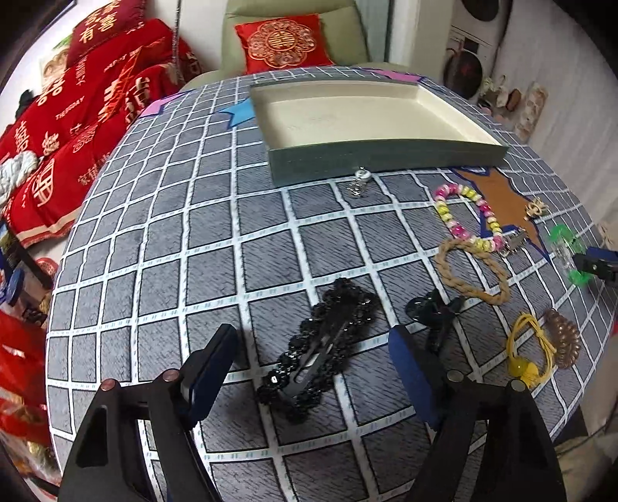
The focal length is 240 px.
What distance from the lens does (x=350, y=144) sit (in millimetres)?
163

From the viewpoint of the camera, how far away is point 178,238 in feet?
0.515

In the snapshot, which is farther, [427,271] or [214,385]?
[427,271]

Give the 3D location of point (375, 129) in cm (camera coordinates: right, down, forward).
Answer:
(7.4, -15.5, 23.8)

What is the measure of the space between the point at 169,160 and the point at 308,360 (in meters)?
0.253

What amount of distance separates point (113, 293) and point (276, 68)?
1.114 m

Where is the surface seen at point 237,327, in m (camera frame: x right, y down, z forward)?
(-0.041, 0.035, 0.124)

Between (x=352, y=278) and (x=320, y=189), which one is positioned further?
(x=320, y=189)

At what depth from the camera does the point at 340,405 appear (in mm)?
103

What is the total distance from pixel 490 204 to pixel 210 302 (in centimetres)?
25.6

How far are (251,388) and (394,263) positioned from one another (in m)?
0.113

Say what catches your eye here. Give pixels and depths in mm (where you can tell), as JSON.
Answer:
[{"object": "braided rope bracelet", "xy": [473, 270]}, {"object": "yellow hair tie", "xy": [531, 353]}, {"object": "black beaded hair clip", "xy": [319, 348], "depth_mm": 113}, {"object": "pink-and-yellow bead bracelet", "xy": [469, 216]}, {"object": "open box", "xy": [371, 116], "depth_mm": 260}, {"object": "gridded tablecloth", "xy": [193, 239], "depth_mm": 156}]

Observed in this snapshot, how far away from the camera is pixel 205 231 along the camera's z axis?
160 mm

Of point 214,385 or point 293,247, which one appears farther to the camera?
point 293,247

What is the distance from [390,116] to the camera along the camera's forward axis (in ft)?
0.868

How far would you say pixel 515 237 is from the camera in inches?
6.18

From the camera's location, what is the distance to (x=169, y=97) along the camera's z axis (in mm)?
394

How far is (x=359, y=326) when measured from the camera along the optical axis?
12.1cm
